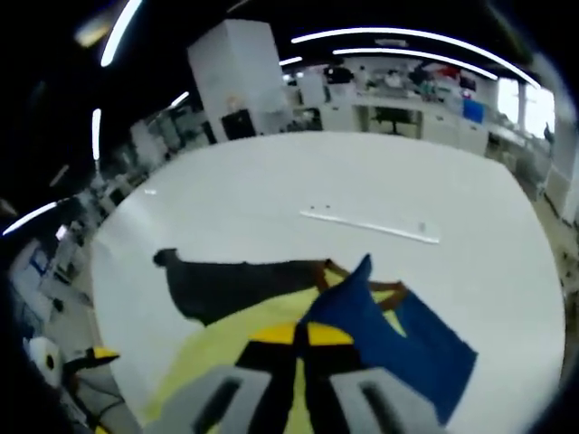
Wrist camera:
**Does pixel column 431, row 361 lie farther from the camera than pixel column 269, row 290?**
no

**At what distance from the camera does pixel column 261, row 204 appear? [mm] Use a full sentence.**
Measured from the camera, pixel column 261, row 204 is 465 mm away.

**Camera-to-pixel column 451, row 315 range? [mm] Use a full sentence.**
Judging by eye, pixel column 451, row 315 is 185 mm from the camera.

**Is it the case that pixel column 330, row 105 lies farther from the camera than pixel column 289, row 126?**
no

